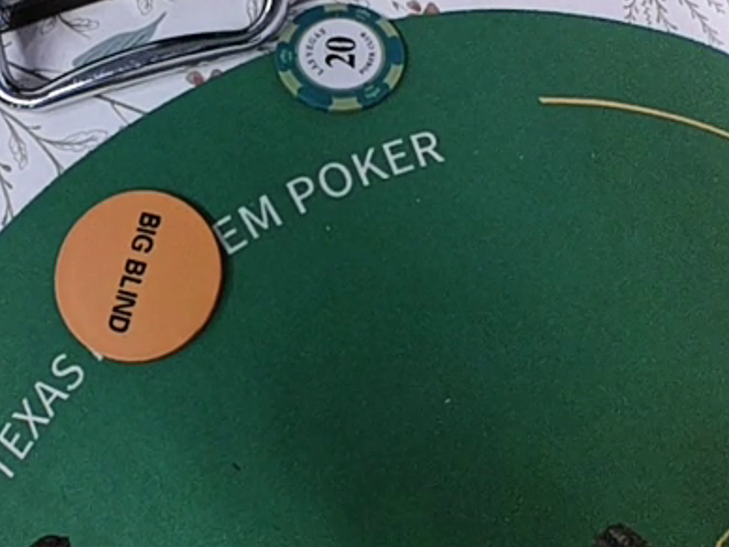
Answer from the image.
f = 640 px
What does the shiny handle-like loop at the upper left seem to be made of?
It seems to be made of polished, silver-coloured metal.
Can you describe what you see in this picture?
You see a green poker mat with white lettering, an orange disc marked BIG BLIND, a green and cream chip marked 20 at the mat's edge, and a shiny metal handle over a pale leaf-patterned surface.
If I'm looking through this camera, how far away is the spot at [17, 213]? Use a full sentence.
Along the camera's viewing axis, the spot at [17, 213] is 17.4 cm out.
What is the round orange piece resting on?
The round orange piece is resting on the green poker mat, covering part of its printed lettering.
